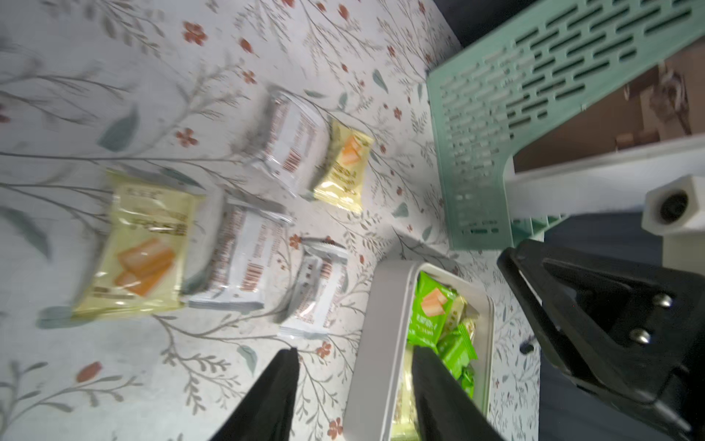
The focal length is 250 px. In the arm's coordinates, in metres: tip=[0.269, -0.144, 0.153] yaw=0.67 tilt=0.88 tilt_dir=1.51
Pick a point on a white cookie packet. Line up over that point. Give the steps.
White cookie packet: at (321, 278)
Going straight down, the gripper lands at: (249, 308)
Gap right in the image ≈ 0.058 m
Gap up in the image ≈ 0.020 m
Image right, in the arm's axes = (cos(yaw), sin(yaw)) = (cos(0.67), sin(0.67)) = (0.784, 0.621)
Image up, in the arm's axes = (-sin(yaw), cos(yaw)) = (-0.621, 0.784)
Move = gap right × image right + gap up × image up = 0.058 × (0.784, 0.621) + 0.020 × (-0.621, 0.784) = (0.033, 0.052) m
Goal = tip + move = (0.269, -0.144) + (0.033, 0.052) = (0.302, -0.092) m
Length of the move = √(0.033² + 0.052²) = 0.062 m
Lined up already (within 0.02 m)? 0.062 ≥ 0.02, so no
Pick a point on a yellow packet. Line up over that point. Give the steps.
Yellow packet: at (339, 189)
Going straight down, the gripper lands at: (249, 308)
Gap right in the image ≈ 0.077 m
Gap up in the image ≈ 0.100 m
Image right, in the arm's axes = (cos(yaw), sin(yaw)) = (cos(0.67), sin(0.67)) = (0.784, 0.621)
Image up, in the arm's axes = (-sin(yaw), cos(yaw)) = (-0.621, 0.784)
Move = gap right × image right + gap up × image up = 0.077 × (0.784, 0.621) + 0.100 × (-0.621, 0.784) = (-0.002, 0.126) m
Goal = tip + move = (0.269, -0.144) + (-0.002, 0.126) = (0.267, -0.018) m
Length of the move = √((-0.002)² + 0.126²) = 0.126 m
Lined up already (within 0.02 m)? 0.126 ≥ 0.02, so no
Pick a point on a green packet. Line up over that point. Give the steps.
Green packet: at (456, 351)
Going straight down, the gripper lands at: (249, 308)
Gap right in the image ≈ 0.234 m
Gap up in the image ≈ -0.068 m
Image right, in the arm's axes = (cos(yaw), sin(yaw)) = (cos(0.67), sin(0.67)) = (0.784, 0.621)
Image up, in the arm's axes = (-sin(yaw), cos(yaw)) = (-0.621, 0.784)
Move = gap right × image right + gap up × image up = 0.234 × (0.784, 0.621) + (-0.068) × (-0.621, 0.784) = (0.226, 0.092) m
Goal = tip + move = (0.269, -0.144) + (0.226, 0.092) = (0.495, -0.052) m
Length of the move = √(0.226² + 0.092²) = 0.244 m
Lined up already (within 0.02 m)? 0.244 ≥ 0.02, so no
